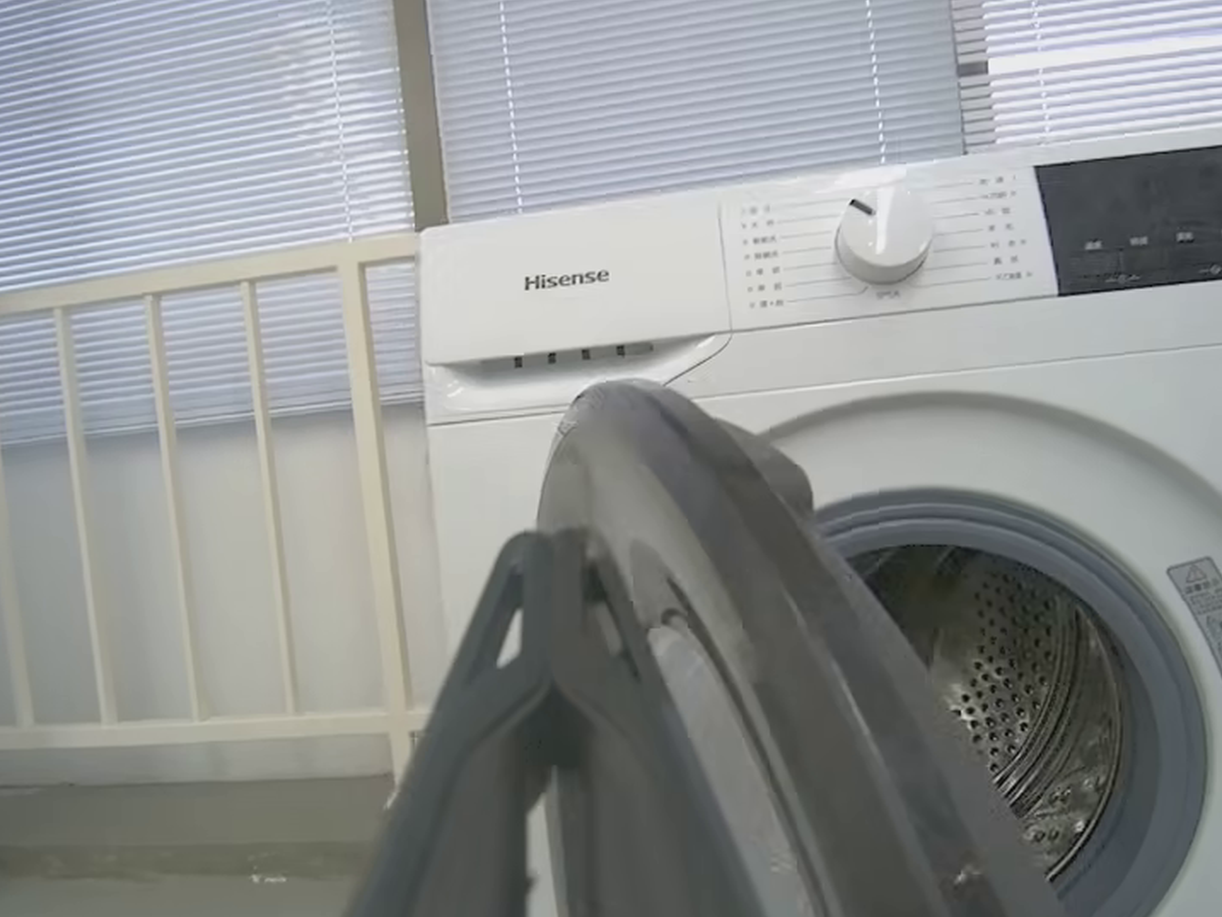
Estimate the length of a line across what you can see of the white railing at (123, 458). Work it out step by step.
Physical span ~ 70.1 cm
Edge pixels: (101, 277), (159, 743)
Span in pixels = sqrt((159 - 101)**2 + (743 - 277)**2) = 470 px
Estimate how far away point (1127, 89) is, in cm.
112.4
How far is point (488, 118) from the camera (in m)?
1.253
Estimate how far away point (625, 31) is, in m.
1.219
